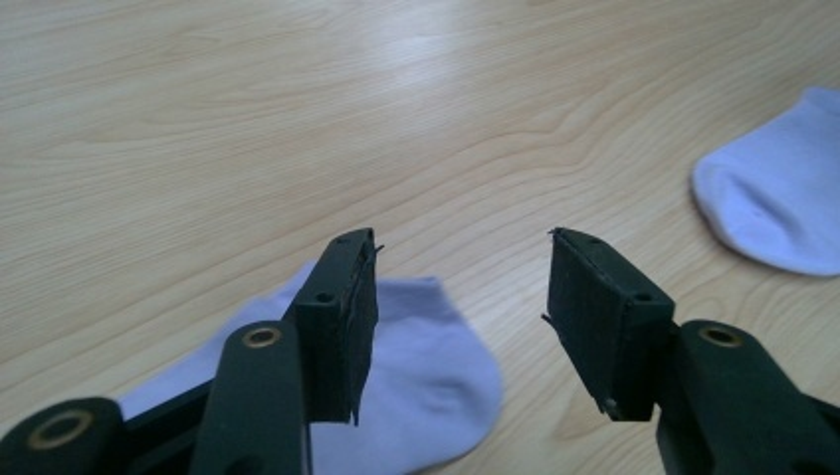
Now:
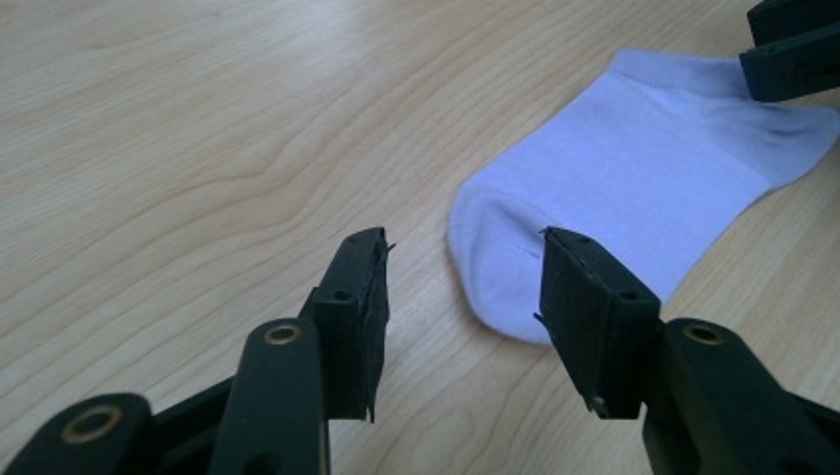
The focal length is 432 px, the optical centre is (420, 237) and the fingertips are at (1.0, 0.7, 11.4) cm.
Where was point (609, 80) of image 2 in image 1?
[807, 105]
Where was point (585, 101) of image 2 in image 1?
[788, 119]
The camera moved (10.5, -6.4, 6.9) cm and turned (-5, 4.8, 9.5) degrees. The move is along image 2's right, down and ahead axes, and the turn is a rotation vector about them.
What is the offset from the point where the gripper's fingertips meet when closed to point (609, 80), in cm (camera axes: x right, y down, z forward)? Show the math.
Same point in image 1: (807, 105)
Lens distortion: small
Without the rotation = (807, 105) rotated by (5, -4.8, -9.5) degrees = (730, 15)
Shift in x = 730 − 609 = 121 px
Pixels from centre = 730 − 420 = 310 px
Depth = (focal length × move right − pixels from centre × move ahead) / shift = (432 × 10.5 − 310 × 6.9) / 121 = (4536 − 2139) / 121 = 2397 / 121 = 19.8 cm
Right of the camera = (x − centre x) × depth / focal length = (609 − 420) × 19.8 / 432 = 8.7 cm
Down from the camera = (y − centre y) × depth / focal length = (80 − 237) × 19.8 / 432 = -7.2 cm
From the fingertips = (right, down, depth) − fingertips = (8.7, -7.2, 19.8) − (1.0, 0.7, 11.4) = (7.7, -7.9, 8.4) cm
Between the fingers? no
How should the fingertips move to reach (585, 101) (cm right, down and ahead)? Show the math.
Same point in image 1: (788, 119)
Lens distortion: small
Without the rotation = (788, 119) rotated by (5, -4.8, -9.5) degrees = (714, 31)
Shift in x = 714 − 585 = 129 px
Pixels from centre = 714 − 420 = 294 px
Depth = (focal length × move right − pixels from centre × move ahead) / shift = (432 × 10.5 − 294 × 6.9) / 129 = (4536 − 2028.6) / 129 = 2507.4 / 129 = 19.4 cm
Right of the camera = (x − centre x) × depth / focal length = (585 − 420) × 19.4 / 432 = 7.4 cm
Down from the camera = (y − centre y) × depth / focal length = (101 − 237) × 19.4 / 432 = -6.1 cm
From the fingertips = (right, down, depth) − fingertips = (7.4, -6.1, 19.4) − (1.0, 0.7, 11.4) = (6.4, -6.8, 8.0) cm
Between the fingers? no
